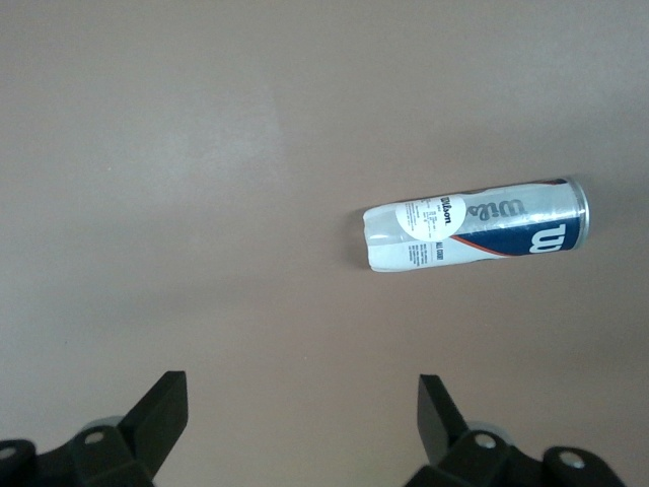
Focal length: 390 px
[request] Guess how far the point at (x=493, y=388) is from the lens. (in centimeters) Round it. Don't use digits.
[reply] Fifty-one centimetres
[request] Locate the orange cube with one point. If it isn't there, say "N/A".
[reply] N/A
